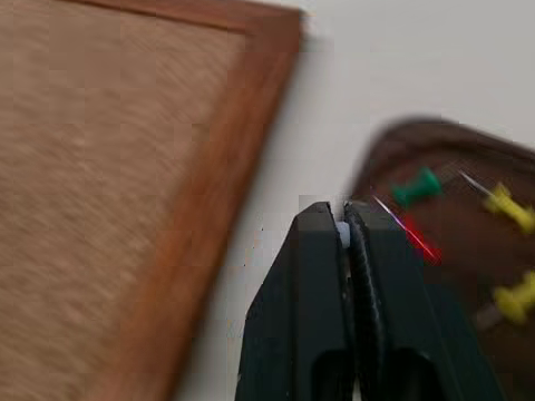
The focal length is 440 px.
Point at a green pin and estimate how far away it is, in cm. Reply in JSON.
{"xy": [426, 185], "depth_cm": 14.8}
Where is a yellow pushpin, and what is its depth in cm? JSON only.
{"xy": [497, 202], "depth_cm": 14.7}
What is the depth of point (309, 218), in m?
0.09
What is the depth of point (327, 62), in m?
0.18
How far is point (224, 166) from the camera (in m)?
0.15
